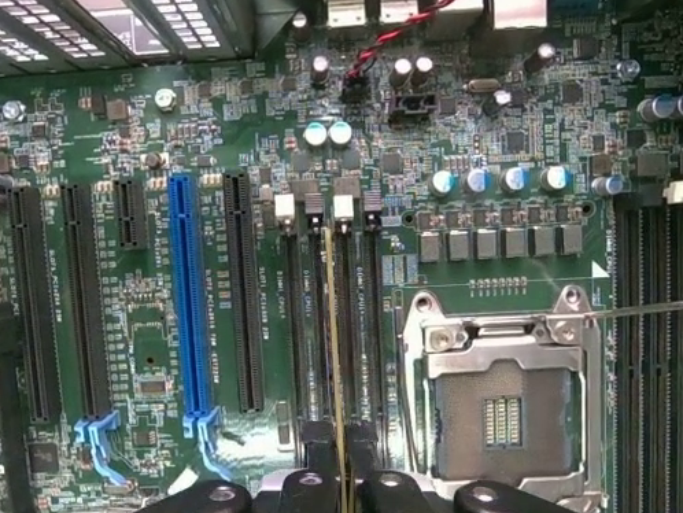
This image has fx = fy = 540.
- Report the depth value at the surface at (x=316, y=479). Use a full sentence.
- The distance between the lens and the surface at (x=316, y=479) is 0.108m.
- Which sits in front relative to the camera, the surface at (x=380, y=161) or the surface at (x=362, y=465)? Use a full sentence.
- Checking the surface at (x=380, y=161) against the surface at (x=362, y=465), the one with less depth is the surface at (x=362, y=465).
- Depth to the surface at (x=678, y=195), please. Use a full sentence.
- The surface at (x=678, y=195) lies at roughly 0.191m from the camera.
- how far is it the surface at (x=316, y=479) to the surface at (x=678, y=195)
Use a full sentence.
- Going straight from the surface at (x=316, y=479) to the surface at (x=678, y=195) covers 0.161m.
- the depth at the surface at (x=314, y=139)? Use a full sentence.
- The camera sees the surface at (x=314, y=139) at a depth of 0.199m.
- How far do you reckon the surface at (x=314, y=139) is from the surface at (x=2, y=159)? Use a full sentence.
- The vector from the surface at (x=314, y=139) to the surface at (x=2, y=159) has a length of 0.122m.
